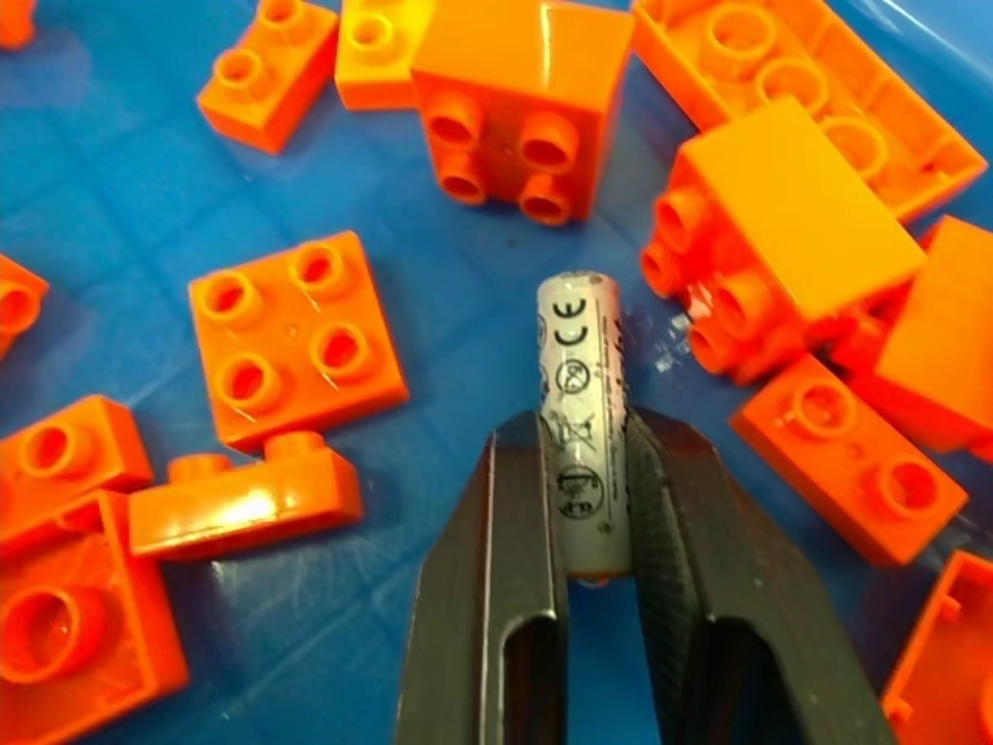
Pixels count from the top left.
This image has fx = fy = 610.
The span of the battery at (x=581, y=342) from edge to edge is 1.1 centimeters.
